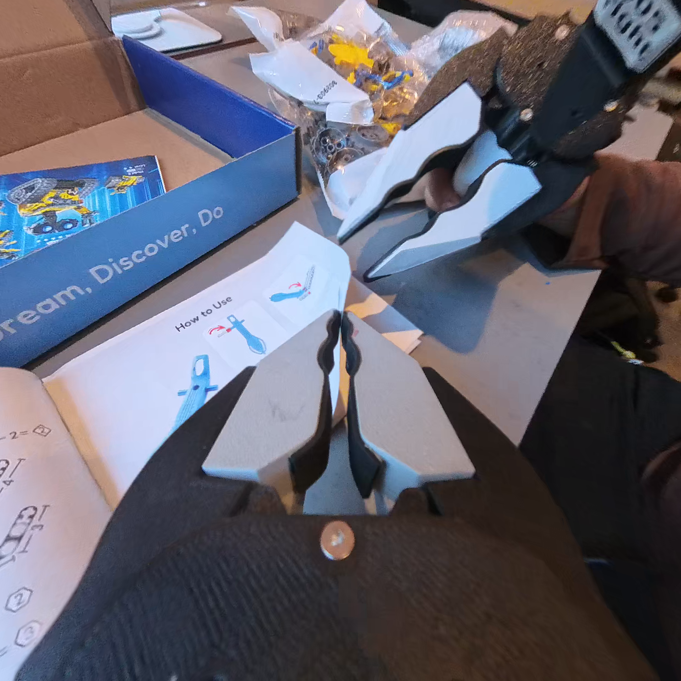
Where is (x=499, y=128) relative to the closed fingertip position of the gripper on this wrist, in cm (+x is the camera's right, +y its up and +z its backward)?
(8.9, 10.4, -0.8)

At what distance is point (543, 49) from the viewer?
0.474 ft

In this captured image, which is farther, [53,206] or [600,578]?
[53,206]

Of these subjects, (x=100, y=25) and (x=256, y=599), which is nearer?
(x=256, y=599)

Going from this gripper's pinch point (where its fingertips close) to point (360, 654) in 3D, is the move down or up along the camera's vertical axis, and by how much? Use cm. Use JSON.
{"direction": "down", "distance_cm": 5.7}

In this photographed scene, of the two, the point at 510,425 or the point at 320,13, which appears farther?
the point at 320,13

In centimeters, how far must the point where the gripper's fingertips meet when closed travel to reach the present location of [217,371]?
8.4

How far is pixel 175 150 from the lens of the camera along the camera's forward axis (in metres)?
0.285

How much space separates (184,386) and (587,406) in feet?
1.147

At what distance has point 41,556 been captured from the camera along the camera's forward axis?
0.102 meters

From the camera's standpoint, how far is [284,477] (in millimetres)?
67

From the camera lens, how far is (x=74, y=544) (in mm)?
106

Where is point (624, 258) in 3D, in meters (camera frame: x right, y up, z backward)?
(0.261, 0.076, -0.263)

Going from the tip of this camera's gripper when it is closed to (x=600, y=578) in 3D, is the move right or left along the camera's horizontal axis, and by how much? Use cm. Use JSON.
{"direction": "right", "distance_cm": 18.6}

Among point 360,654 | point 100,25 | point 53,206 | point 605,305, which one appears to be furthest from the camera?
point 605,305

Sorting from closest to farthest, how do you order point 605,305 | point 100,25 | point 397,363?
point 397,363 → point 100,25 → point 605,305

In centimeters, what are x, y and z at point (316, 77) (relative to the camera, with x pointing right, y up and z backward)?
(-2.1, 23.2, -25.2)

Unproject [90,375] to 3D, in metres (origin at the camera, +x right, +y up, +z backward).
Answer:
(-0.144, -0.020, -0.165)

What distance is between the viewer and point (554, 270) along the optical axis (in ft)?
0.847

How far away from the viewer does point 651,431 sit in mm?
264

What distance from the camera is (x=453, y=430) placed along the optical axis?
74 mm

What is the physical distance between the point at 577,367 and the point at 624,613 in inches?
7.83

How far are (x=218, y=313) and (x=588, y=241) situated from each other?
30.8cm

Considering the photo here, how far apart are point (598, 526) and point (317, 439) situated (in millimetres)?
286

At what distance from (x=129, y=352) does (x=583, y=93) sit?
28.6cm

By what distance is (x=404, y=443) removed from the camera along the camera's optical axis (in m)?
0.071

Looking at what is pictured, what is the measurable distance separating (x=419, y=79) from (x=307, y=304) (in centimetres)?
29.1
